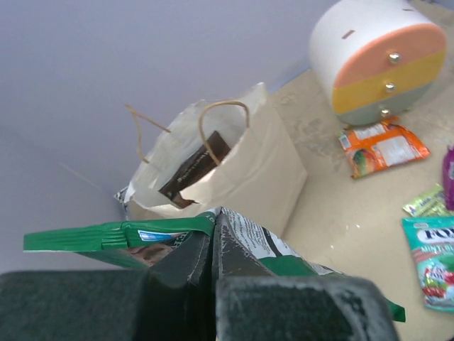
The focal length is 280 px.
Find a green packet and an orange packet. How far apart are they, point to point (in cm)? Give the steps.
Green packet: at (428, 204), depth: about 55.7 cm
Orange packet: at (377, 147), depth: about 62.8 cm
Gap across the image: about 13.9 cm
Depth gap = 62.8 - 55.7 = 7.1 cm
Total distance = sqrt(gap across the image^2 + depth gap^2) = sqrt(13.9^2 + 7.1^2) = 15.6 cm
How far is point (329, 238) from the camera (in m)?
0.599
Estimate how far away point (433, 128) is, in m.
0.639
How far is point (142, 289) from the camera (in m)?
0.035
